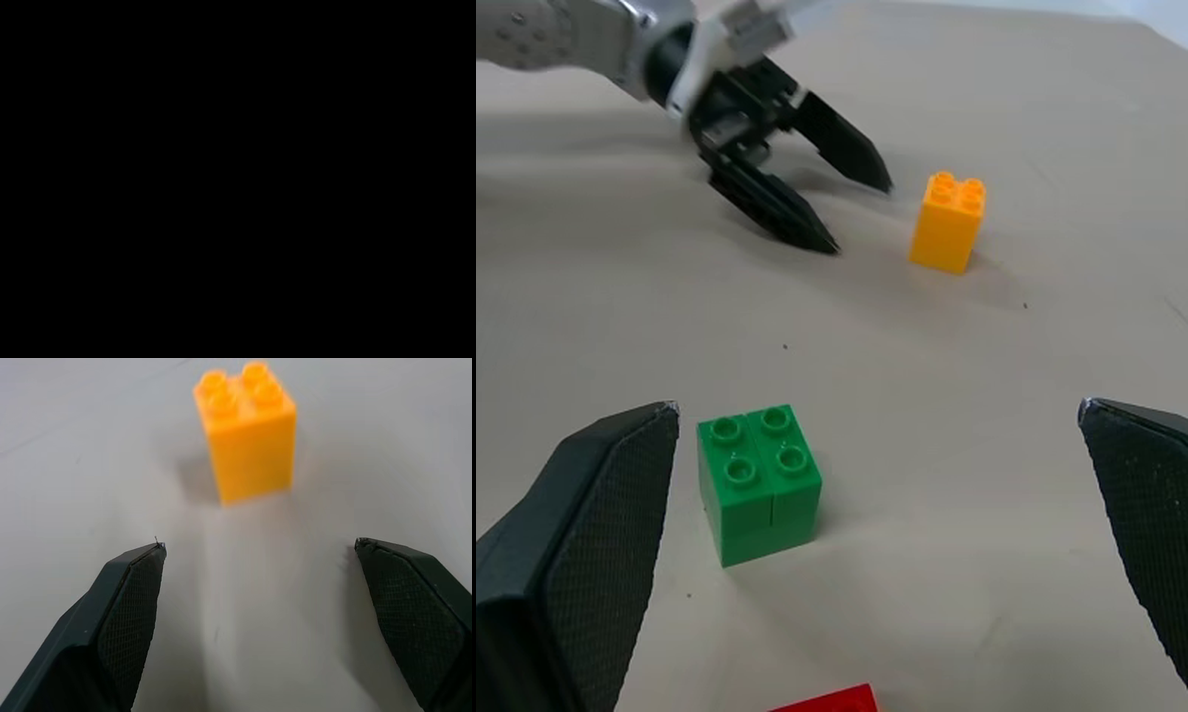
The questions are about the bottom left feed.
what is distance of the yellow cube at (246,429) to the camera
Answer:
About 9.8 cm
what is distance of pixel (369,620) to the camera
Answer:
About 9.2 cm
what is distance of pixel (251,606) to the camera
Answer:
About 9.9 cm
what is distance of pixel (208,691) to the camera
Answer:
About 8.4 cm
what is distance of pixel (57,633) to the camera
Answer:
About 5.7 cm
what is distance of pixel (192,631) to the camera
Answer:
About 9.7 cm
